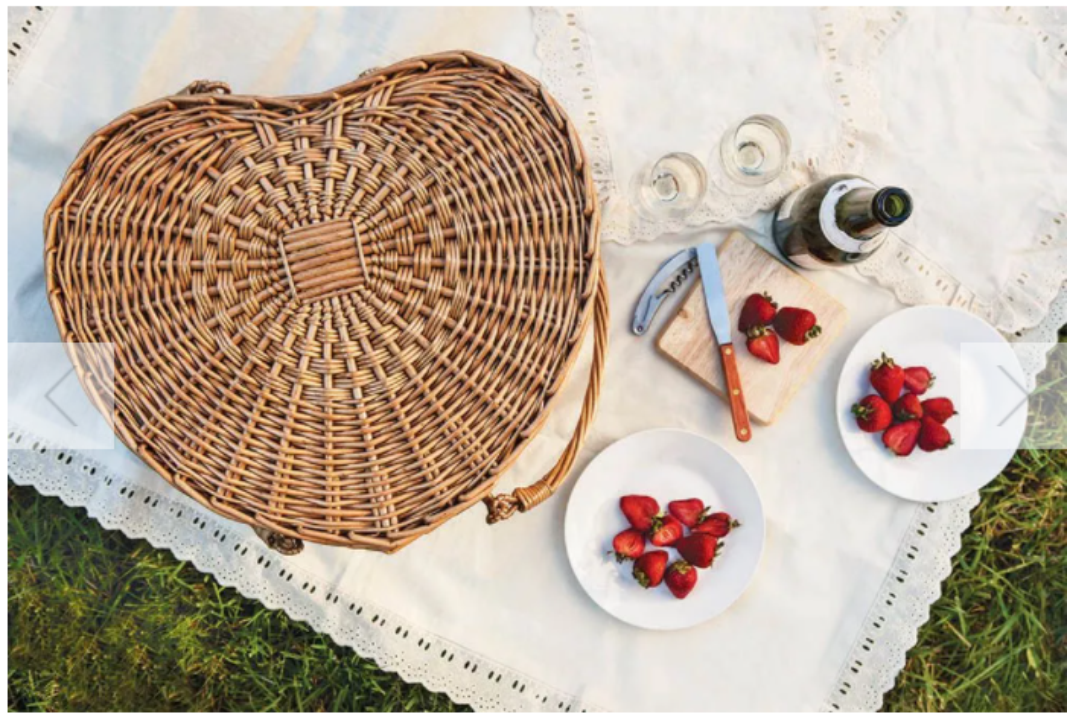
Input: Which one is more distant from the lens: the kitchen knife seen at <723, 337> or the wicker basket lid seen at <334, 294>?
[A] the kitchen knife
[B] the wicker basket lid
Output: [A]
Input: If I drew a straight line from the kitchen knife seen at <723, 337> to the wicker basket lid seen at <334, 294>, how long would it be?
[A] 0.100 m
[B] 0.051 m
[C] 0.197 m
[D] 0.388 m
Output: [D]
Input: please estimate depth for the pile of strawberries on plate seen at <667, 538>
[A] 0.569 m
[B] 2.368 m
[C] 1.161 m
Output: [C]
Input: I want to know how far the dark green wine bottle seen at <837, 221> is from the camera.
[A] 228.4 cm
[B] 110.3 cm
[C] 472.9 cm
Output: [B]
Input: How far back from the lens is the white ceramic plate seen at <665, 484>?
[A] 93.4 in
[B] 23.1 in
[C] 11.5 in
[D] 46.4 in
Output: [D]
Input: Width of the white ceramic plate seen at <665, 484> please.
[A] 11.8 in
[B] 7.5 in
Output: [B]
